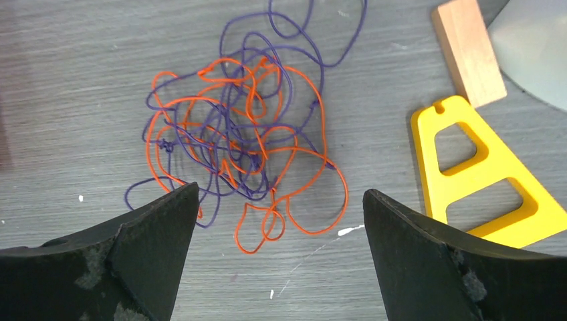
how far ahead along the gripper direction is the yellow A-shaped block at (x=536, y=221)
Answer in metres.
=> About 0.017 m.
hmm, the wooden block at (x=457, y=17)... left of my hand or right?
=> I'd say right.
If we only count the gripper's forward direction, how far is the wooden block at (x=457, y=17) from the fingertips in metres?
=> That'd be 0.121 m.
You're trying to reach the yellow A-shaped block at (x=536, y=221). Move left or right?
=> That's right.
